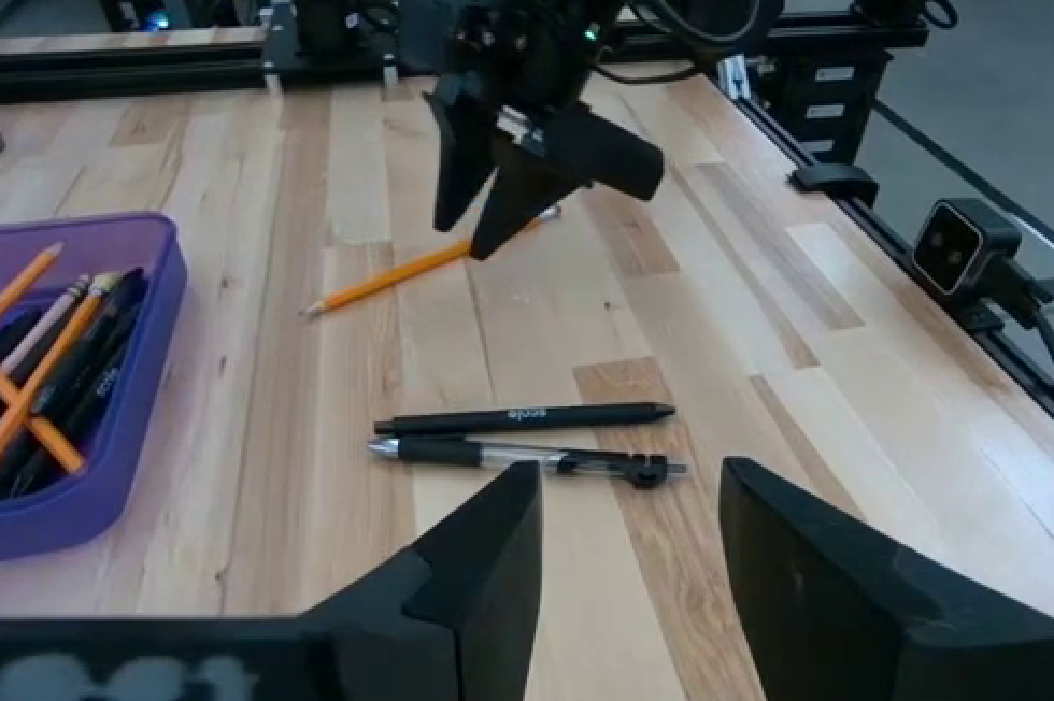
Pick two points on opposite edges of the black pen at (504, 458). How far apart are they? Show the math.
Real span ≈ 14.6 cm
Edges: (368, 446), (683, 474)
Span in the image = √((683 − 368)² + (474 − 446)²) = 316 px
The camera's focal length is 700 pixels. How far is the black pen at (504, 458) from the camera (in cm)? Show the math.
Depth = focal length × real span / span in the image = 700 × 14.6 / 316 = 32.3 cm
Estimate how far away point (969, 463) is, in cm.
33.3
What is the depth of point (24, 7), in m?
3.298
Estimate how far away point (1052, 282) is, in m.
1.855
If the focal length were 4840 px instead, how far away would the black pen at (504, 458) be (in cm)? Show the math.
Depth = focal length × real span / span in the image = 4840 × 14.6 / 316 = 223.6 cm
